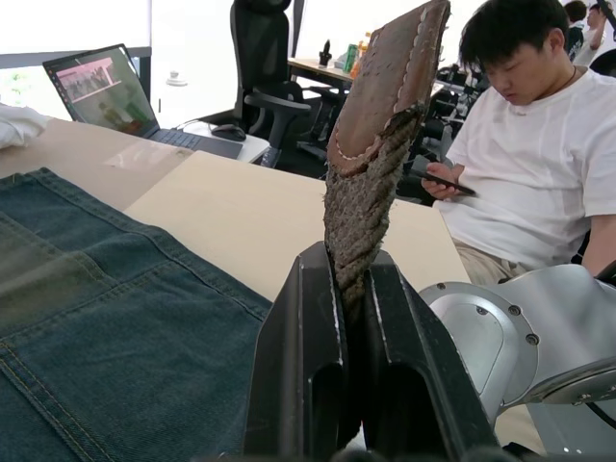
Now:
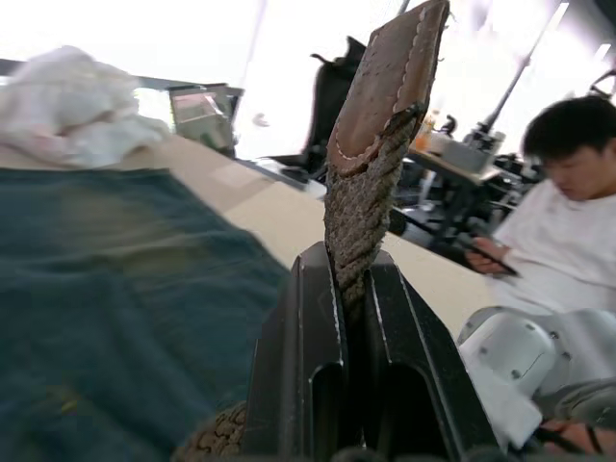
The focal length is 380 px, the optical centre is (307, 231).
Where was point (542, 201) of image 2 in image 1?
[488, 111]
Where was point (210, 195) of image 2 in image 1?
[107, 190]
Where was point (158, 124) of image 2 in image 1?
[22, 114]
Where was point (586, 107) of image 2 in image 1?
[519, 0]
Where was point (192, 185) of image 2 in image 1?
[82, 182]
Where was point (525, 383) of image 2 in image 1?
[491, 390]
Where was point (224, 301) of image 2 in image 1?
[125, 332]
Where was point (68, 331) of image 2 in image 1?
out of view
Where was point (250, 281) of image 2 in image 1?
[160, 293]
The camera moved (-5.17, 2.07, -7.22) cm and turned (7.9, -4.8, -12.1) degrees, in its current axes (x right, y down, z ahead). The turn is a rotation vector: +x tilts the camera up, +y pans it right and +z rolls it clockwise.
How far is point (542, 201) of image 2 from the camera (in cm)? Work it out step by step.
Match in image 1: (488, 111)
Lens distortion: small
Corrected for the turn = (488, 111) rotated by (-7.9, 4.8, 12.1) degrees = (539, 206)
Parallax in y = 206 - 201 = 5 px, too small to triangulate
Depth: about 109.4 cm
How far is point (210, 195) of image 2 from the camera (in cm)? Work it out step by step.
Match in image 1: (107, 190)
Lens distortion: small
Corrected for the turn = (107, 190) rotated by (-7.9, 4.8, 12.1) degrees = (155, 207)
Parallax in x = 155 - 210 = -55 px
Pixels from centre = 155 - 307 = -152 px
Depth = (focal length * move right - pixels from centre * move ahead) / parallax = (380 * (-5.17) - (-152) * (-7.22)) / (-55) = (-1964.6 - 1097.44) / (-55) = -3062.04 / (-55) = 55.7 cm
